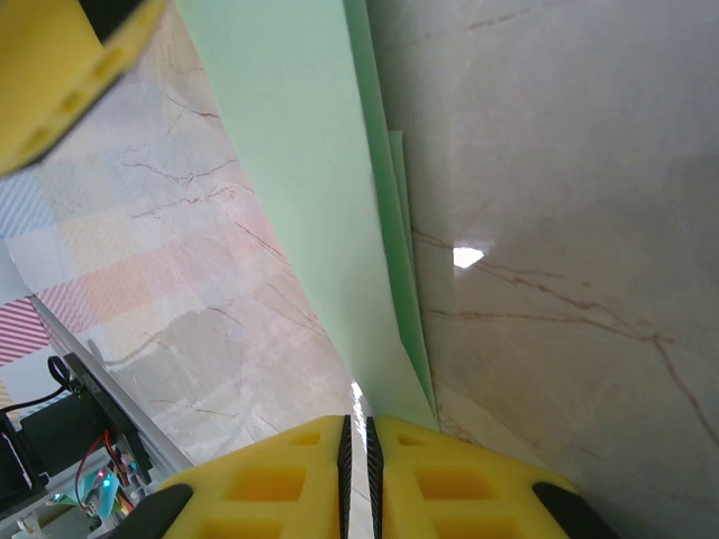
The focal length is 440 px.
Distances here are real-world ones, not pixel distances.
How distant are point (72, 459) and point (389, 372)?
456mm

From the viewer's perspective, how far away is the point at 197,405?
7.80 inches

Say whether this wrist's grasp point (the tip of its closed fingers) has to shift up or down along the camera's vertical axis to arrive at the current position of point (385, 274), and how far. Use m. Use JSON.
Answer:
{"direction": "up", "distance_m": 0.035}

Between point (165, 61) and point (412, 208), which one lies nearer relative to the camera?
point (412, 208)

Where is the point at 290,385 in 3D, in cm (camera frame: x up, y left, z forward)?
(-3.1, 1.7, 11.8)

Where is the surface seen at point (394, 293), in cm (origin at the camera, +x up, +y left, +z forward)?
(-0.4, -0.7, 7.1)

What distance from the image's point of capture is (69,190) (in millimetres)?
208

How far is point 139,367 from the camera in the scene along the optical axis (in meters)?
0.26

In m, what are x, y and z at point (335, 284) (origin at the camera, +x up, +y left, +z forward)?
(-0.002, 0.003, 0.082)

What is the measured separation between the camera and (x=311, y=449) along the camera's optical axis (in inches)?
2.88

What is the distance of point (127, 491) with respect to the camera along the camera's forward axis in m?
0.48

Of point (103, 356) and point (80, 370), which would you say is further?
point (80, 370)

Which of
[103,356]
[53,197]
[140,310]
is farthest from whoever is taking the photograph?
[103,356]

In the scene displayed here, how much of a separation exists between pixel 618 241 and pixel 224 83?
0.07m

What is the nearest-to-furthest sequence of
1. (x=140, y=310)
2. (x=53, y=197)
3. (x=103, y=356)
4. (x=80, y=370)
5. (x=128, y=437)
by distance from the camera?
(x=140, y=310) < (x=53, y=197) < (x=103, y=356) < (x=128, y=437) < (x=80, y=370)

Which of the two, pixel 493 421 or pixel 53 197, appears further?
pixel 53 197

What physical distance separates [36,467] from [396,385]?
1.467 ft

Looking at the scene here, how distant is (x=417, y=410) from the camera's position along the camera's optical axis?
79 millimetres

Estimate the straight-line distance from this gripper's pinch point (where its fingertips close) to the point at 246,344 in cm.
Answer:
5.0

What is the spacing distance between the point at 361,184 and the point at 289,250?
0.03 m

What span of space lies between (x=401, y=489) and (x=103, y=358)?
0.35 meters

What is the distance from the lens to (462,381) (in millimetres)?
71

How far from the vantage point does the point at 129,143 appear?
0.13 m

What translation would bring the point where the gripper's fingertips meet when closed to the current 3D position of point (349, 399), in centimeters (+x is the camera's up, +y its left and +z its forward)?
(0.6, 0.2, 0.6)

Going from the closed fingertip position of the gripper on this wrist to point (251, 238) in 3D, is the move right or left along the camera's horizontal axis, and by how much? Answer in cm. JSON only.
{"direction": "left", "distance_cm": 2.5}

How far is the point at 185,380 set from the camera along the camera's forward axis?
0.19m
